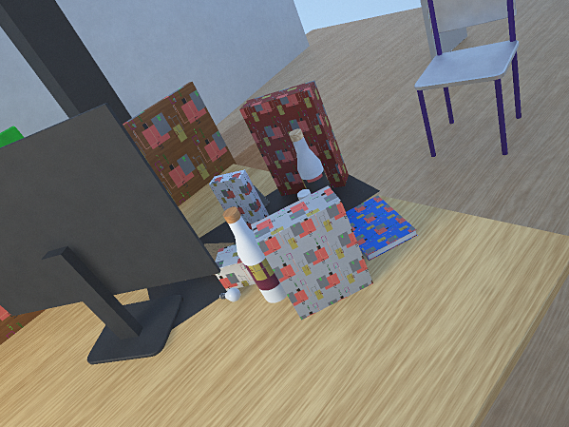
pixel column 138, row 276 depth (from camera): 82.2 cm
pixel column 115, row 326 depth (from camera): 90.1 cm
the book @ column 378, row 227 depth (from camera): 87.9 cm
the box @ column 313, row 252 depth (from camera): 70.6 cm
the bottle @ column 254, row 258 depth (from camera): 77.2 cm
